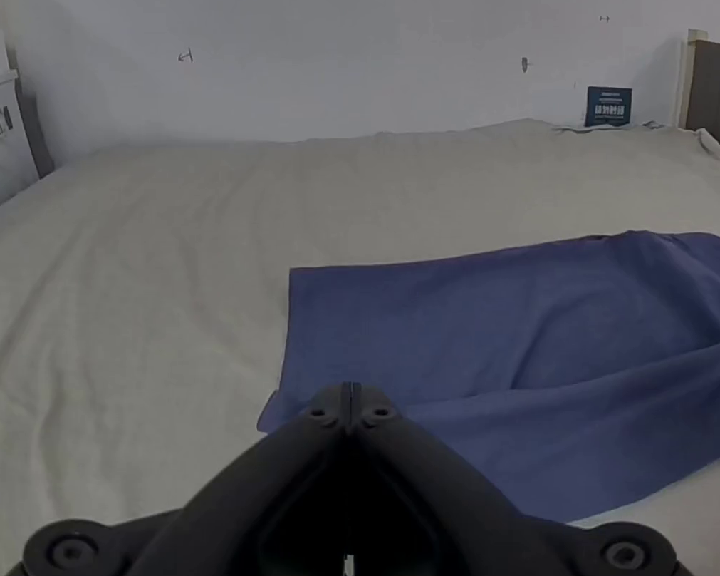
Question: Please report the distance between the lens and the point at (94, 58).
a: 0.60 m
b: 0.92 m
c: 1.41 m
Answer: b: 0.92 m

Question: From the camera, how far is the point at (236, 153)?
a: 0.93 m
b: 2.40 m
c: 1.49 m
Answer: a: 0.93 m

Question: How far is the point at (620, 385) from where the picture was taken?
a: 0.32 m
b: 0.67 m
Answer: a: 0.32 m

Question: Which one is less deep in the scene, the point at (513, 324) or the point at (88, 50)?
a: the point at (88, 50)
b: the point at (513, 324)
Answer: b: the point at (513, 324)

